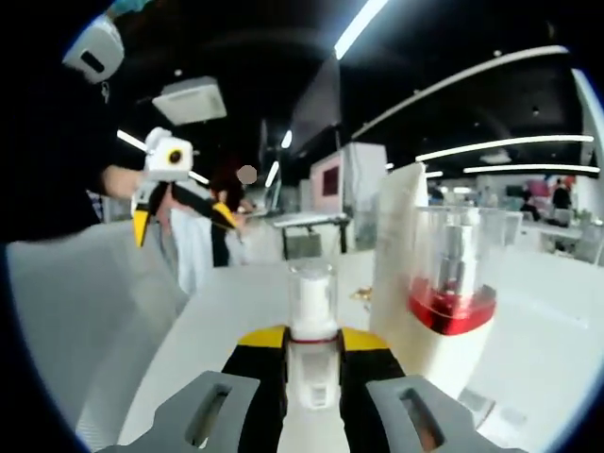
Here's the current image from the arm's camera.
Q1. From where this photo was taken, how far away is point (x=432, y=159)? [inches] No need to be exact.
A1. Somewhere near 165 inches.

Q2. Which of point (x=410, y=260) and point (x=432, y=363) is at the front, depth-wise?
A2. Point (x=432, y=363) is closer.

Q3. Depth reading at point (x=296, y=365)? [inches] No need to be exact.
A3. 4 inches.

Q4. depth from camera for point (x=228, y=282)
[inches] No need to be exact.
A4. 18 inches, roughly.

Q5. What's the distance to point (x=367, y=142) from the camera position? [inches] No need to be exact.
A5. 180 inches.

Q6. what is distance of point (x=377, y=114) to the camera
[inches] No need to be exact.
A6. Roughly 130 inches.

